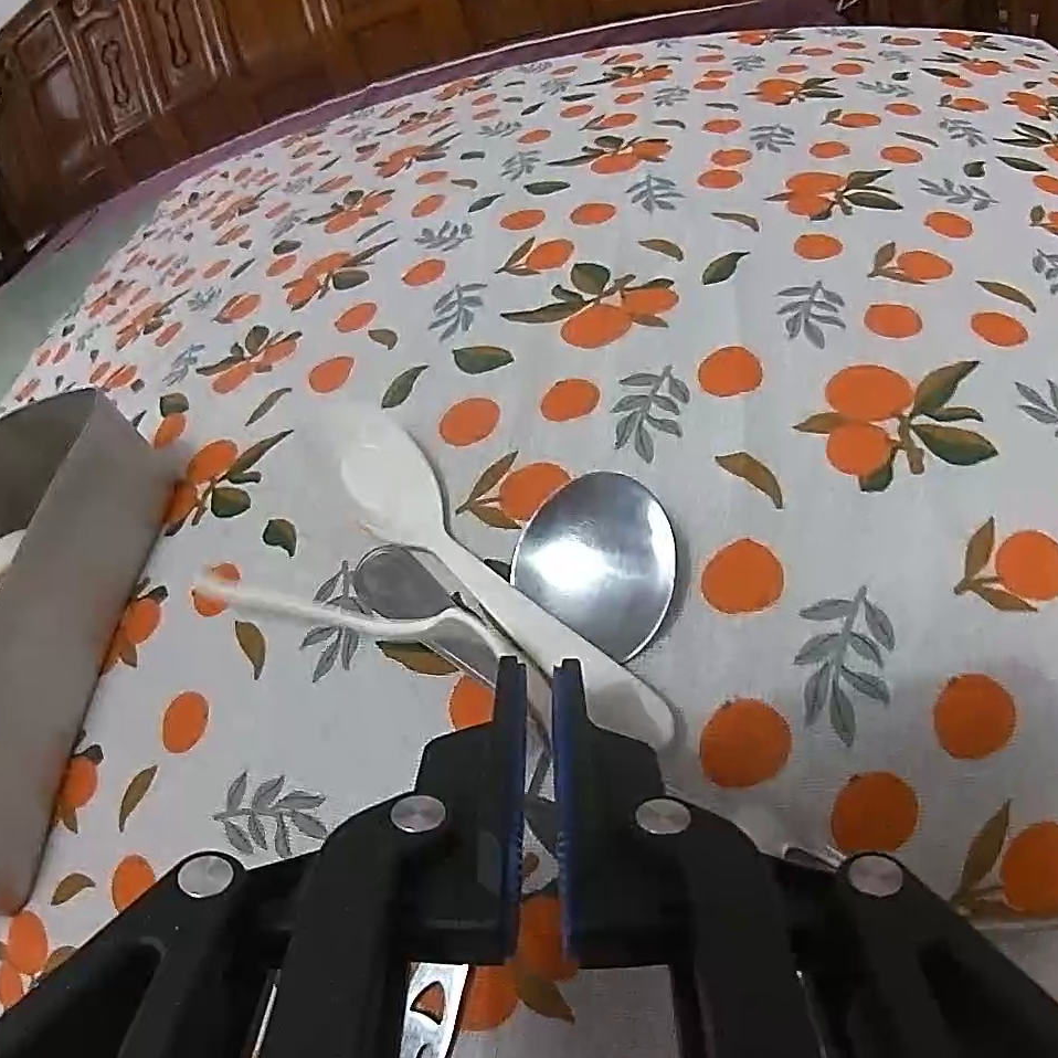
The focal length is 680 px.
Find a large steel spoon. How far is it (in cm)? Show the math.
Position in the image: (599, 559)
Edge pixels: (563, 622), (654, 497)
Size in the image = √((654 − 563)² + (622 − 497)²) = 155 px
True size ≈ 3.9 cm
Distance from the camera = focal length × true size ÷ size in the image = 680 × 3.9 ÷ 155 = 17.1 cm
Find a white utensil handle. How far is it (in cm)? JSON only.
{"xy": [298, 606], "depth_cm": 20.0}
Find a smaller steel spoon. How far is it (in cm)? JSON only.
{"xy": [400, 585], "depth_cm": 19.4}
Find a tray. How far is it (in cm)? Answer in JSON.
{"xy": [24, 631], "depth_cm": 17.9}
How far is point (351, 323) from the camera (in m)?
0.291
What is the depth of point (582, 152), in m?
0.335
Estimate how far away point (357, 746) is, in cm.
16.7
